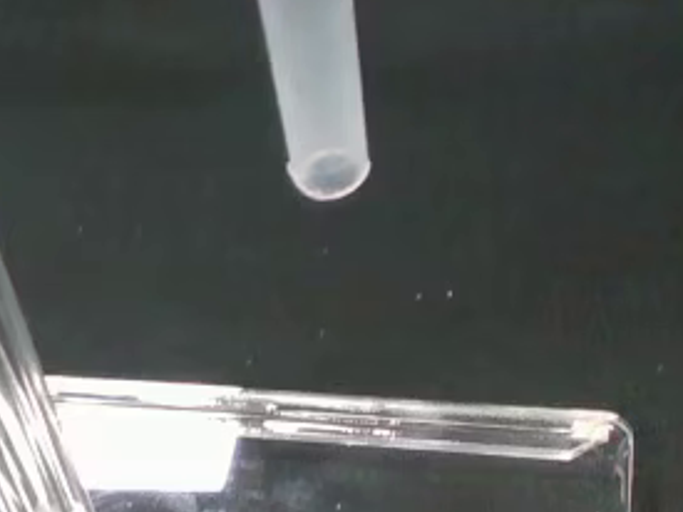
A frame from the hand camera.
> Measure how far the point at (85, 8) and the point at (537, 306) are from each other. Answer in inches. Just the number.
6.5
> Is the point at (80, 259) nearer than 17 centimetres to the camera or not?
no
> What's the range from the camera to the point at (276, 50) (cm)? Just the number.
17.7
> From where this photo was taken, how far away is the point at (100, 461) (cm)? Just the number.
29.9
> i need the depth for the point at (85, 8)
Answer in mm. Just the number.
414
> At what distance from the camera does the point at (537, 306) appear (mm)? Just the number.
322
